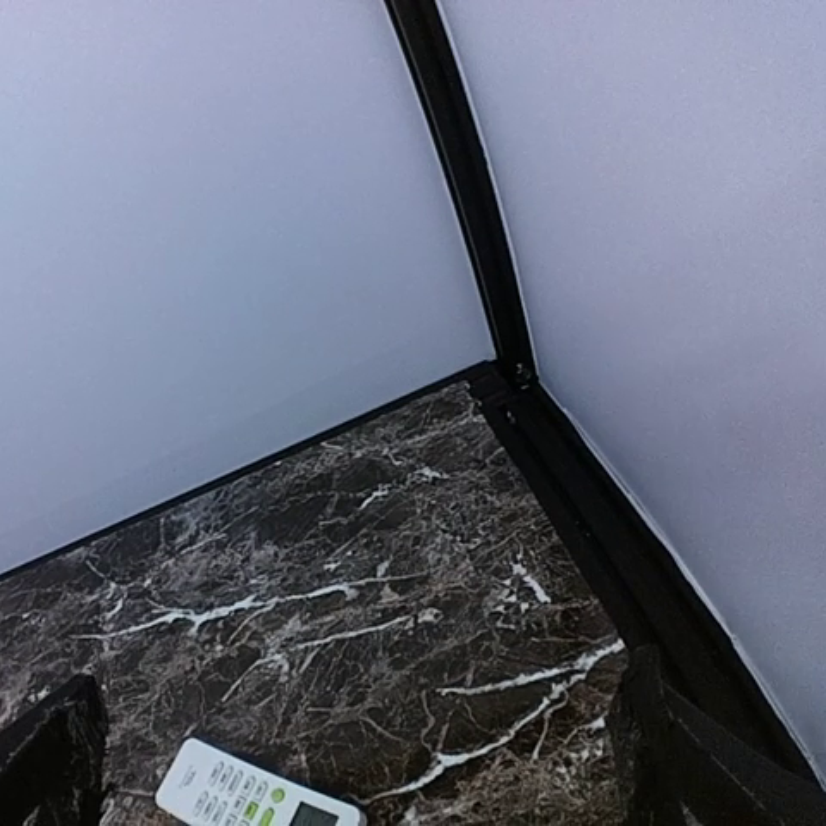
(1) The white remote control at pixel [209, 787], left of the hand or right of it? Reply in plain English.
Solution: The side of the gripper that the white remote control at pixel [209, 787] is on is the left.
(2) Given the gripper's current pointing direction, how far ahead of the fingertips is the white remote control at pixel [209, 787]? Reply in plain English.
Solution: Depth-wise, along the approach, the white remote control at pixel [209, 787] lies in front of the fingers by 119 millimeters.
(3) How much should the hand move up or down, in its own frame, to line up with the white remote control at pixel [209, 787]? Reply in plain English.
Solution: The up/down offset of the white remote control at pixel [209, 787] from the tool axis, in the tool frame, is 260 millimeters down.
